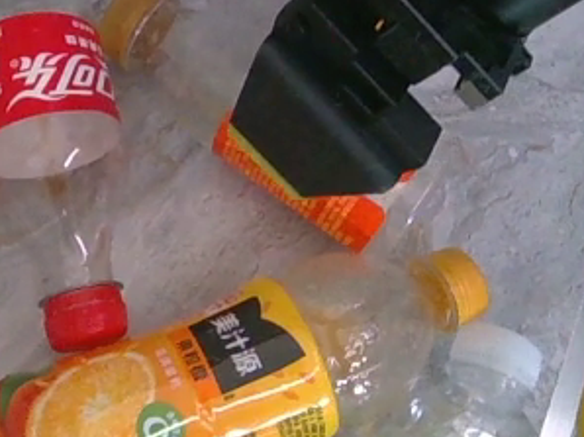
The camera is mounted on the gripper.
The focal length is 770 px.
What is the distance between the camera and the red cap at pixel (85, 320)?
274 mm
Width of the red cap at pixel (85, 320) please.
29 mm
